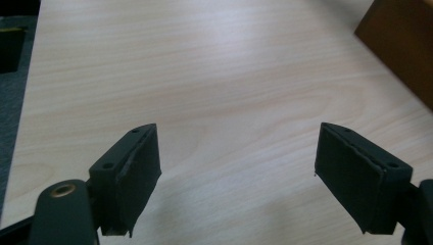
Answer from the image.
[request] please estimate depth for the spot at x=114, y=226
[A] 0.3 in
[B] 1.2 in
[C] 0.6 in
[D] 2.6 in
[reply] [D] 2.6 in
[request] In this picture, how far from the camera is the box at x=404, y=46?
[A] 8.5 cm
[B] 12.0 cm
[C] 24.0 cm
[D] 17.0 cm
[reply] [D] 17.0 cm
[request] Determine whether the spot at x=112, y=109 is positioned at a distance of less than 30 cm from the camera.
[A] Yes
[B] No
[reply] [A] Yes
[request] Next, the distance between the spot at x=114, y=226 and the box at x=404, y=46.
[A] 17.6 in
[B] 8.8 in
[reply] [B] 8.8 in
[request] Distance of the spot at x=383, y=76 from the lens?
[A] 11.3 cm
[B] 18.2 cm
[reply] [B] 18.2 cm
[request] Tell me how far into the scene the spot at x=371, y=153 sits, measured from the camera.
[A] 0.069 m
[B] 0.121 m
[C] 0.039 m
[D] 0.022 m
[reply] [A] 0.069 m
